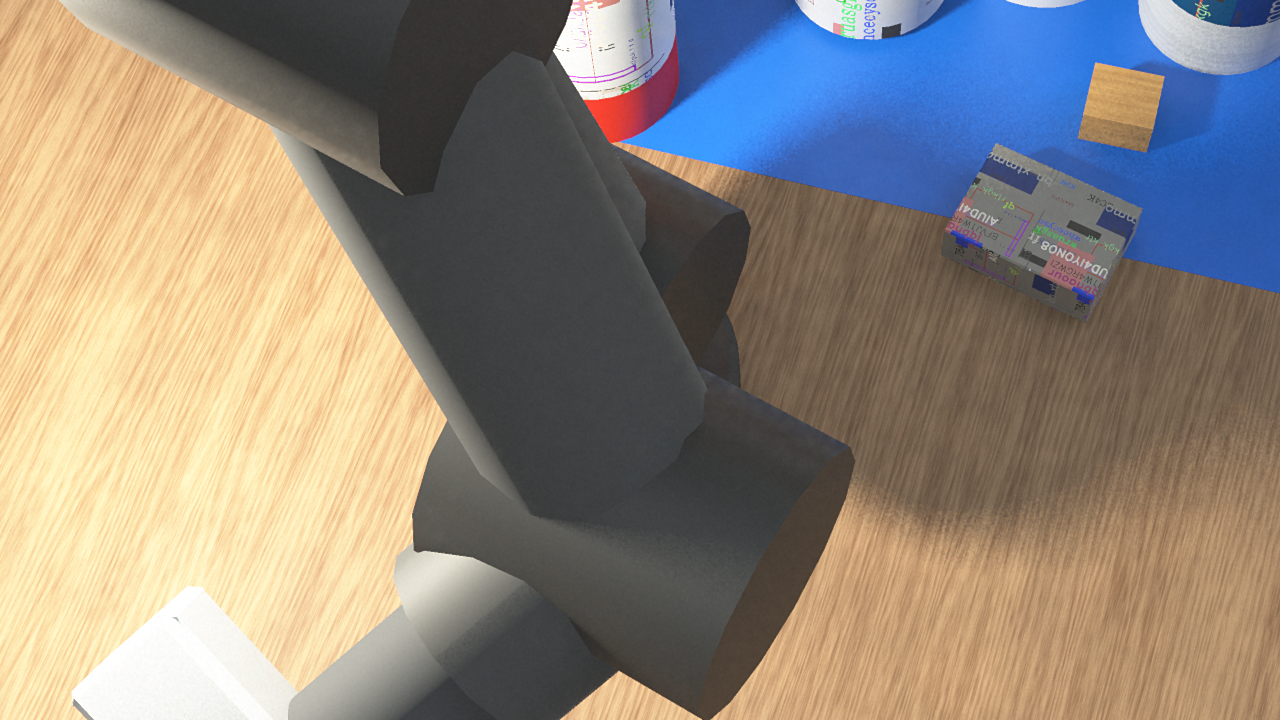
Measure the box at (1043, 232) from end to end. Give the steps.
Actual span ≈ 7.4 cm
Opposite edges: (965, 196), (1116, 267)
Span in the image = sqrt((1116 - 965)^2 + (267 - 196)^2) = 167 px
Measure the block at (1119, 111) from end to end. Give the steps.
Actual span ≈ 3.6 cm
Opposite edges: (1112, 145), (1129, 69)
Span in the image = sqrt((1129 - 1112)^2 + (145 - 69)^2) = 78 px
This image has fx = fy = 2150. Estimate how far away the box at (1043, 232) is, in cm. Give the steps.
Distance from the camera = focal length * actual span / span in the image = 2150 * 7.4 / 167 = 95.3 cm
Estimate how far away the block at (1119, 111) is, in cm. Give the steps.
Distance from the camera = focal length * actual span / span in the image = 2150 * 3.6 / 78 = 99.2 cm
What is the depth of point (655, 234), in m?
0.801
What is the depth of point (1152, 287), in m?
0.975
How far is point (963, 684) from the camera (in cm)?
90.1
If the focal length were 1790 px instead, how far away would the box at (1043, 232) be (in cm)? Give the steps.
Distance from the camera = focal length * actual span / span in the image = 1790 * 7.4 / 167 = 79.3 cm
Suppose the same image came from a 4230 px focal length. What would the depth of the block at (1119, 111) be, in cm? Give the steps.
Distance from the camera = focal length * actual span / span in the image = 4230 * 3.6 / 78 = 195.2 cm
